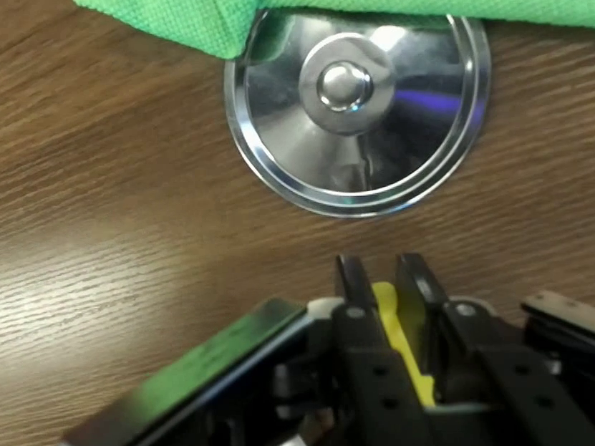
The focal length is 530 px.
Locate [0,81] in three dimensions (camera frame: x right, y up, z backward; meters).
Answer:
(-0.135, 0.064, -0.241)

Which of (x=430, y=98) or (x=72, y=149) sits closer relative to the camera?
(x=430, y=98)

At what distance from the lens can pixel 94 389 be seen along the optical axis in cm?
26.7

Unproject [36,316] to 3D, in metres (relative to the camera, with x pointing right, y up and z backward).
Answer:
(-0.133, -0.048, -0.268)

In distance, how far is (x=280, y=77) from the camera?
0.20 metres

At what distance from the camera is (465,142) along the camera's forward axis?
18.5cm

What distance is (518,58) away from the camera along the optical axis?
176 millimetres

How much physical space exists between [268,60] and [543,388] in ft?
0.50

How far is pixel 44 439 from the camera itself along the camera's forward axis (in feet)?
0.94

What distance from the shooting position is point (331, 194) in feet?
0.67

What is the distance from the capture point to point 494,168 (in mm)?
185

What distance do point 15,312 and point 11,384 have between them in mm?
44

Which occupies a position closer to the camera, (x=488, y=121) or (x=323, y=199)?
(x=488, y=121)

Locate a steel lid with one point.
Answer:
(351, 157)

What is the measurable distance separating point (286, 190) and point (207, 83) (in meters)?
0.05

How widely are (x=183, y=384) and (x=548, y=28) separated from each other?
0.514 feet

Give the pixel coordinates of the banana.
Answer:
(394, 328)

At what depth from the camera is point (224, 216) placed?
222 millimetres

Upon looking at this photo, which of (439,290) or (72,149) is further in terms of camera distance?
(72,149)
